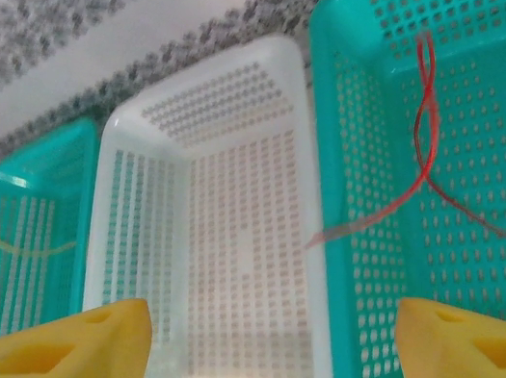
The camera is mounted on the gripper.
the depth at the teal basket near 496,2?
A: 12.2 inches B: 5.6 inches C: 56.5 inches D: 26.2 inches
A
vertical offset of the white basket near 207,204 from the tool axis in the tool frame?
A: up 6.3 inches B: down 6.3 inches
B
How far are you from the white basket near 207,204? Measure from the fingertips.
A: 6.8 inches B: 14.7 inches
B
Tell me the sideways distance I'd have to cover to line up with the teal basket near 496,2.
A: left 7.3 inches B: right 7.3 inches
B
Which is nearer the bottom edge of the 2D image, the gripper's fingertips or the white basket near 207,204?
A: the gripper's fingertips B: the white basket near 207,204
A
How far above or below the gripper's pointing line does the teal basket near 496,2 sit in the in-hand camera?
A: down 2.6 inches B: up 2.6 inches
B
